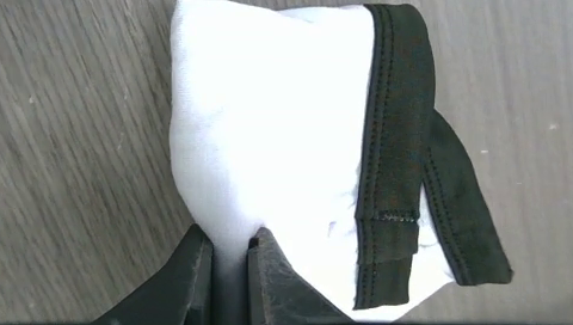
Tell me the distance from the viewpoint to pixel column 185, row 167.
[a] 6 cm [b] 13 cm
b
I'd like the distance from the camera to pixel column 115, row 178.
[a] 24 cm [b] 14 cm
b
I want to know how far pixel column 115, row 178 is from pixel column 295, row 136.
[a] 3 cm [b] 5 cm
b
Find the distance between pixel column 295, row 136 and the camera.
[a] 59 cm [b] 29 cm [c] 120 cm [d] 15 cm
d
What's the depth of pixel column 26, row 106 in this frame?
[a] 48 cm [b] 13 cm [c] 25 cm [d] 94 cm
b
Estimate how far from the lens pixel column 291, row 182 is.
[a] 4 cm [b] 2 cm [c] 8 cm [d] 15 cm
d
